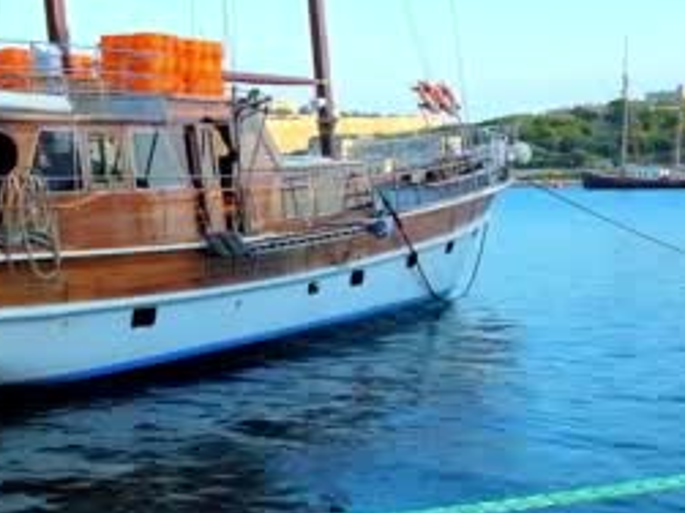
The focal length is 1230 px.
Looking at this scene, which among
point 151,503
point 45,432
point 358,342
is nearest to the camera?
point 151,503

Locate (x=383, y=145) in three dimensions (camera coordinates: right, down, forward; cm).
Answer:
(90, -248, 2769)

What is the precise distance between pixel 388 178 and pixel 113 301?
8.77 meters

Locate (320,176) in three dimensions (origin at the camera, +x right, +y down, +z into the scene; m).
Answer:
(-0.38, -1.37, 20.86)

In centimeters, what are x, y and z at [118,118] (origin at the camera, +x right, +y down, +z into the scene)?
(-300, -185, 1629)

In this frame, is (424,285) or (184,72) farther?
(424,285)

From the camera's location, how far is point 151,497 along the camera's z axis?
36.5 feet

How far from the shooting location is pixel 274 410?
15.4m

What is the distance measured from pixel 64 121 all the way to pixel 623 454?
7.82 m

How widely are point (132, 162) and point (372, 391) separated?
4.51 m

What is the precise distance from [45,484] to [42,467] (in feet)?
2.12

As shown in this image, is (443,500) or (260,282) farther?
(260,282)

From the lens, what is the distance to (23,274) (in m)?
14.3

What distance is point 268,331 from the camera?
1917cm

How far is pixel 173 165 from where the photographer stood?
56.1 ft

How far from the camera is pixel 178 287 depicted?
54.6ft

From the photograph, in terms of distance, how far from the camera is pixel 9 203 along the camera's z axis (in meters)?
14.0

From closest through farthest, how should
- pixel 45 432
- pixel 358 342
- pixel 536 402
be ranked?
pixel 45 432
pixel 536 402
pixel 358 342

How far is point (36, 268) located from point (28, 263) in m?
0.14

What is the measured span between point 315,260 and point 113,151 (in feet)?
15.2

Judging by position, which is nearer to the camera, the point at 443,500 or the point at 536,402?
the point at 443,500

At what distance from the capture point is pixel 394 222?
72.9ft

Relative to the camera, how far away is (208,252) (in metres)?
17.0
